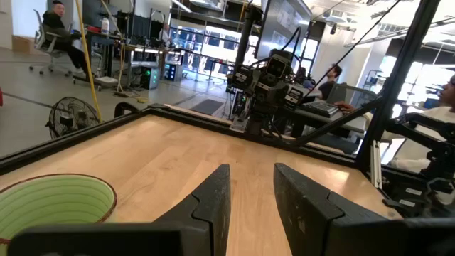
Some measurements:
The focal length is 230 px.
image from the wrist: is it up or down to get on the pale green cup
down
Along the gripper's axis, how far is the pale green cup ahead of the jaws?
about 82 millimeters
Determine whether the pale green cup is positioned to the right of the gripper in the frame.
no
